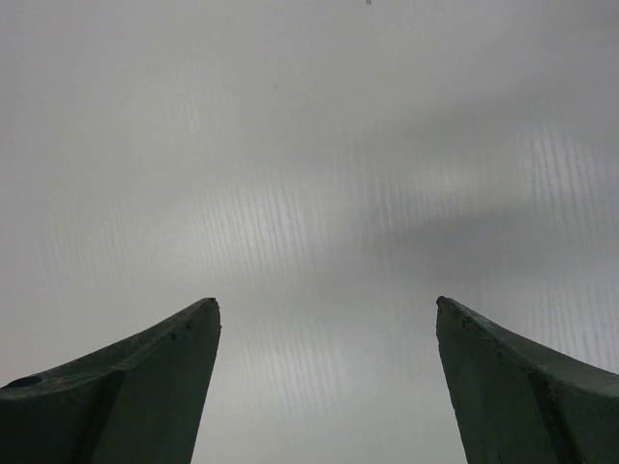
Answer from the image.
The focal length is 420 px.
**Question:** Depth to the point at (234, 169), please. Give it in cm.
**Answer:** 24.2

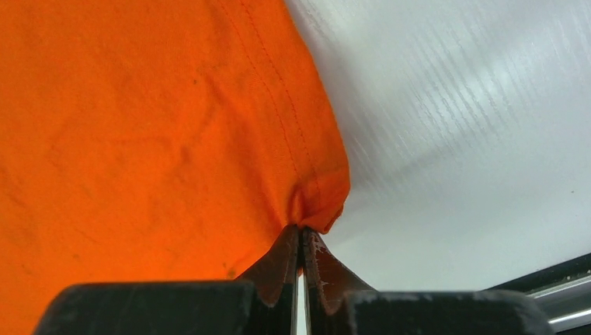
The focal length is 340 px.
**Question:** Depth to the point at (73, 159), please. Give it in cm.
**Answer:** 17.5

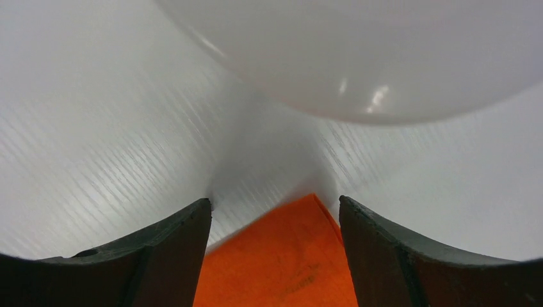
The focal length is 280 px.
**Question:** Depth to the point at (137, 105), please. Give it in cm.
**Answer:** 13.2

